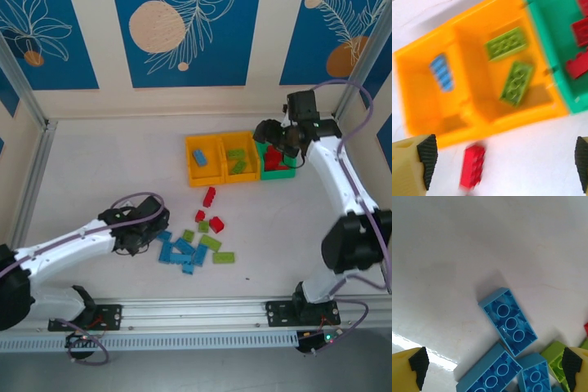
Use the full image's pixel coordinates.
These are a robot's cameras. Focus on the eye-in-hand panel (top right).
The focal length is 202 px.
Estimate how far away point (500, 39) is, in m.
0.320
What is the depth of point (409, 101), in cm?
32.8
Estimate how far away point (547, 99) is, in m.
0.302
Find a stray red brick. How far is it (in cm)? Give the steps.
Location: (473, 165)
Endpoints: (461, 165), (482, 169)
Span in the image = √((482 - 461)² + (169 - 165)²) = 21 px
True span ≈ 3.6 cm
Depth = focal length · true span / span in the image = 202 · 3.6 / 21 = 34.6 cm
